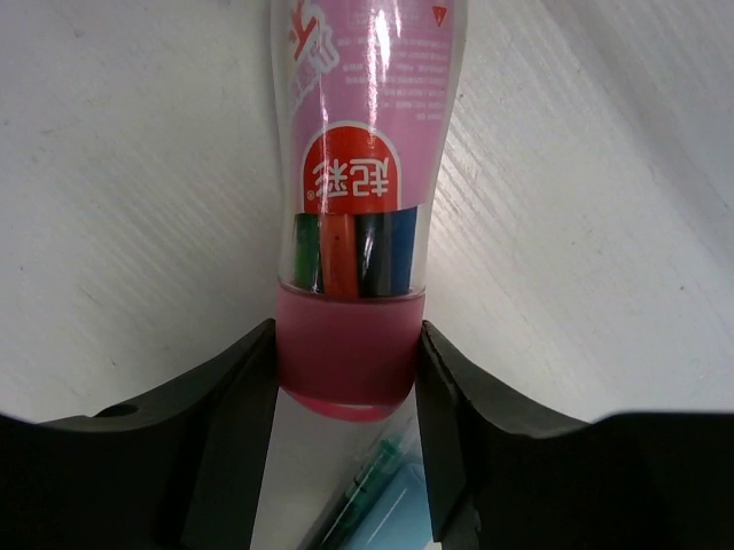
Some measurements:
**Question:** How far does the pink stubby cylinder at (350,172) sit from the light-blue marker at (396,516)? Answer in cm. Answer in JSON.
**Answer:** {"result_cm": 11.8}

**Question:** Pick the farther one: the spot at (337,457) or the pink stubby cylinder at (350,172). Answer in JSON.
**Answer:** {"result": "spot at (337,457)"}

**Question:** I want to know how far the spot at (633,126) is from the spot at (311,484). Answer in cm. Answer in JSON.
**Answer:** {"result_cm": 17.1}

